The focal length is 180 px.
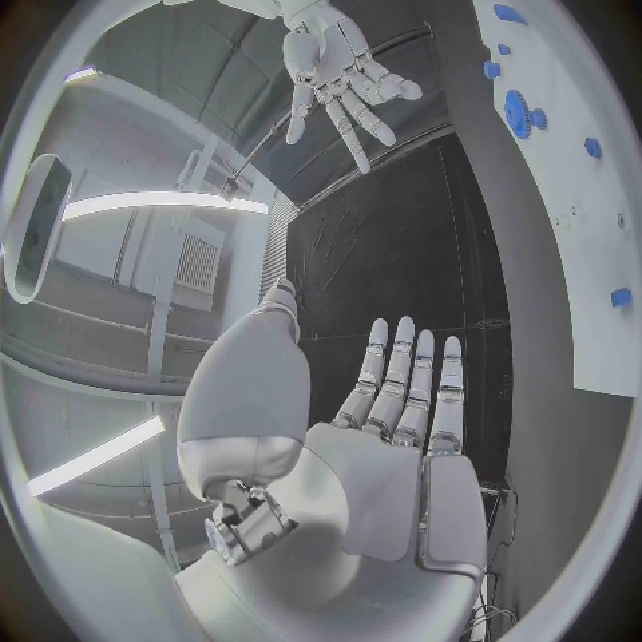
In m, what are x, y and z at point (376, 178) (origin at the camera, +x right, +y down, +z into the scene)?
(0.311, -0.672, 0.914)

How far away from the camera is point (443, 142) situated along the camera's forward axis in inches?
24.50

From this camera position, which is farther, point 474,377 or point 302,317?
point 302,317

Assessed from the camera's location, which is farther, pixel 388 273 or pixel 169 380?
pixel 169 380

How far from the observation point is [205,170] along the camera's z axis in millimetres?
1709

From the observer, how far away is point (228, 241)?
2.20 meters

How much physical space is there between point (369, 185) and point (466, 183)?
1.791ft

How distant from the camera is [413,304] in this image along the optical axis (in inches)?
29.23

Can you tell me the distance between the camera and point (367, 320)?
0.92 m

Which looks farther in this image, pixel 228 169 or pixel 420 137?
pixel 228 169

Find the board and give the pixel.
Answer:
[562,161]

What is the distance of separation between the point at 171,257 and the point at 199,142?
145.7 centimetres

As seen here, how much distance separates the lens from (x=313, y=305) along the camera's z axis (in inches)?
48.15

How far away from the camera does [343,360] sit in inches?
39.67

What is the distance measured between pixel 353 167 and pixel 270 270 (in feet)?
3.50

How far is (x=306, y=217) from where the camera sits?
134.3 cm

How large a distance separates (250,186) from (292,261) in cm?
162.0

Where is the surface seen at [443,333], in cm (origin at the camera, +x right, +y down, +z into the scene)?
(48.5, 3.8, 64.1)
